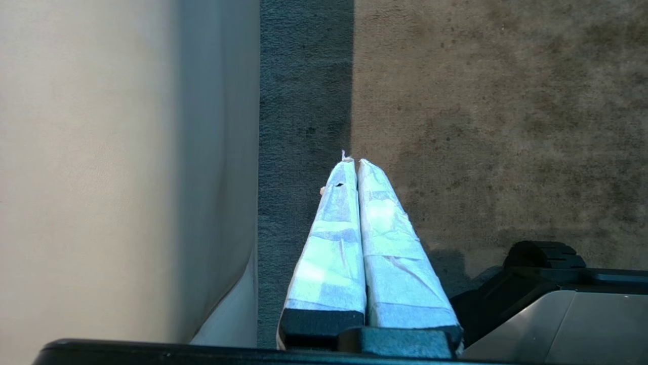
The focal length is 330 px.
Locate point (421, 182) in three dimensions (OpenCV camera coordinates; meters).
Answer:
(0.175, -0.012, 0.588)

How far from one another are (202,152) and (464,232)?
525 millimetres

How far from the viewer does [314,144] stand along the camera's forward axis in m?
0.59

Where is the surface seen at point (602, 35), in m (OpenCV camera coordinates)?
(0.475, -0.263, 0.557)

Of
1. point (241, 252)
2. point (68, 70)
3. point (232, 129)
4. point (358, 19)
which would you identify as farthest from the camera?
point (358, 19)

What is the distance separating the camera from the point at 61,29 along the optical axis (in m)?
0.15

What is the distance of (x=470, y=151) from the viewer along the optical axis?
1.906 ft

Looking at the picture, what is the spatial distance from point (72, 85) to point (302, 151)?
0.44m

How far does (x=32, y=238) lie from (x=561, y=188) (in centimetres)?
70.6

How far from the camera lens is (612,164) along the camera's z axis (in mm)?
574

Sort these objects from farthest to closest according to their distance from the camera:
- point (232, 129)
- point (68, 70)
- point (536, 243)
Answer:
point (536, 243) → point (232, 129) → point (68, 70)

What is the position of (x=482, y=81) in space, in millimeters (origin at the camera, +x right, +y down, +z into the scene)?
(276, -188, 570)

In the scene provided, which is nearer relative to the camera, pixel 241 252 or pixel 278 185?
pixel 241 252

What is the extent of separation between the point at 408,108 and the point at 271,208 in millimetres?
304

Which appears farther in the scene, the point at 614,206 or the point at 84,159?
the point at 614,206

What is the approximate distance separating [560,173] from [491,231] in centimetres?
15.9

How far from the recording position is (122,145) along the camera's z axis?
6.42 inches

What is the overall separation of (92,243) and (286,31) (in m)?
0.51

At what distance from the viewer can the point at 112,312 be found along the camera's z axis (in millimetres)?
173

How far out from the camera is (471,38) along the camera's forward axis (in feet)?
1.85

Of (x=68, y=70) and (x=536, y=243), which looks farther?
(x=536, y=243)

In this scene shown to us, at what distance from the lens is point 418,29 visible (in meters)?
0.57

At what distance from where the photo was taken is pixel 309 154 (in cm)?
59.0
